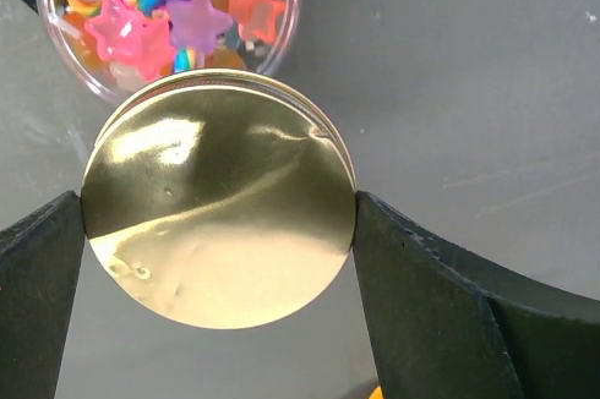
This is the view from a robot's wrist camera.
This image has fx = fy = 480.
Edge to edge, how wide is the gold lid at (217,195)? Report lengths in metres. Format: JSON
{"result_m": 0.078}
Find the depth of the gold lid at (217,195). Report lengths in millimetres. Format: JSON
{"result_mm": 134}
